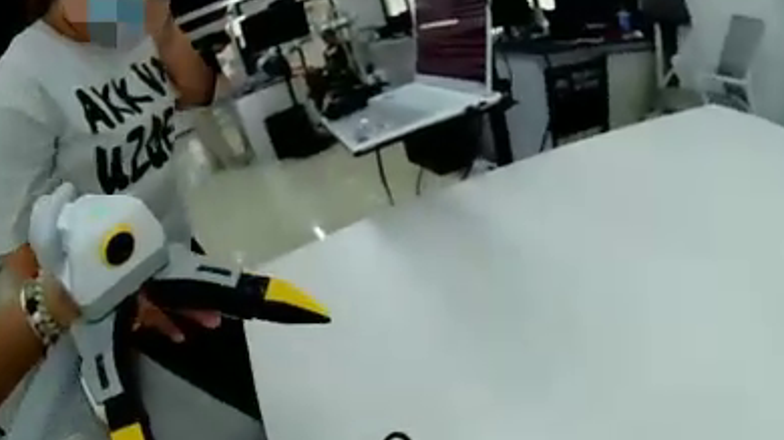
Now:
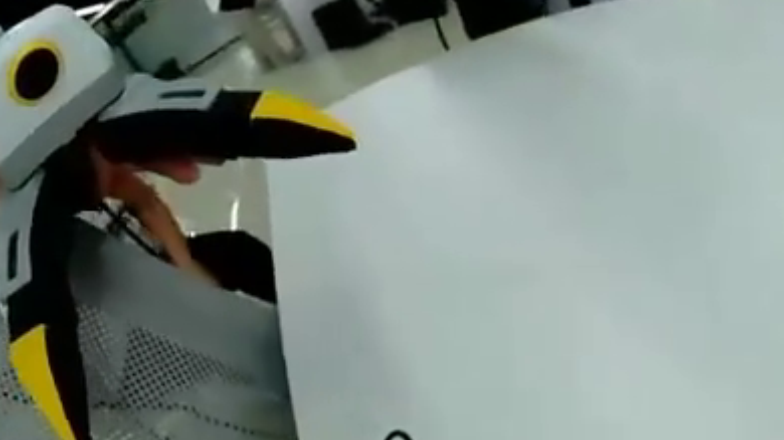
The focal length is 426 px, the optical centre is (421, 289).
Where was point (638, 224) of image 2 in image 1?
[518, 367]
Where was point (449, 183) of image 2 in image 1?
[390, 335]
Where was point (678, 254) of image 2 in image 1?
[543, 387]
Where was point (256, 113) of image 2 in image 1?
[268, 296]
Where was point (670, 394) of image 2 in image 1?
out of view
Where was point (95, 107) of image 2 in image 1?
[152, 270]
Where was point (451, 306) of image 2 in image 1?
[392, 423]
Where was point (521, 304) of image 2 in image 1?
[437, 422]
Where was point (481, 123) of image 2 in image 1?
[414, 285]
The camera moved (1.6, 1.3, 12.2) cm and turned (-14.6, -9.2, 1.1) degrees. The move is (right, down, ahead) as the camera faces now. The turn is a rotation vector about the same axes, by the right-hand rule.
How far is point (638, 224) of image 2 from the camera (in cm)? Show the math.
In image 1: (518, 367)
Lens distortion: too large to triangulate
Estimated depth: about 21.0 cm
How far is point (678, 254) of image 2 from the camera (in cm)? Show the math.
In image 1: (543, 387)
Lens distortion: too large to triangulate
Estimated depth: about 19.0 cm
